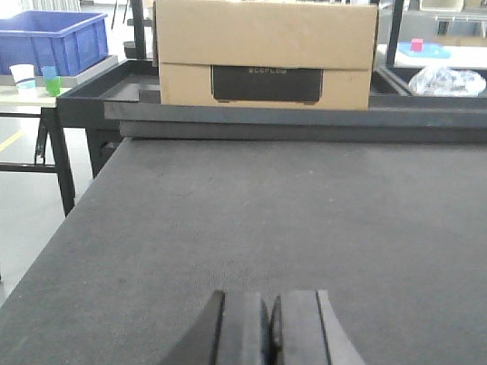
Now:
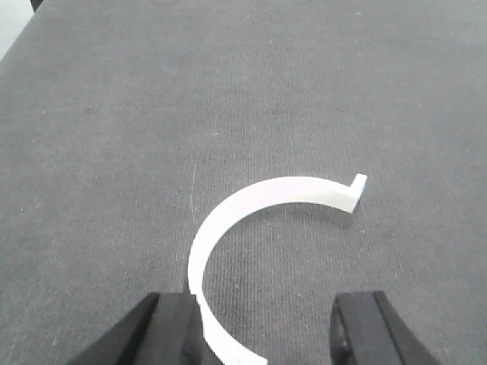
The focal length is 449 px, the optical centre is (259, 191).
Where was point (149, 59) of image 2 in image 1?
[168, 238]
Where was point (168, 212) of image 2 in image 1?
hidden
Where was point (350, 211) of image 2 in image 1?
hidden
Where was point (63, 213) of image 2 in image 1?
[100, 363]
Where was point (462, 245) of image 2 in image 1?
out of view
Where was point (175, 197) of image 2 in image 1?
hidden
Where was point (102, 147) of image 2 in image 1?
[131, 309]
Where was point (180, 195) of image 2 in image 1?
hidden
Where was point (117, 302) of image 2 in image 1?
out of view
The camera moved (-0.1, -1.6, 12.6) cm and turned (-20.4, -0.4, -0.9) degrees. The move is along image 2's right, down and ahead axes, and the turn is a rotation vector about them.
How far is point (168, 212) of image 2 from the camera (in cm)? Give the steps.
Same point in image 1: hidden, so can't triangulate
Estimated depth: about 36.3 cm
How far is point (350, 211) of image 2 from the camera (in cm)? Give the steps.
Same point in image 1: hidden, so can't triangulate
Estimated depth: about 36.4 cm
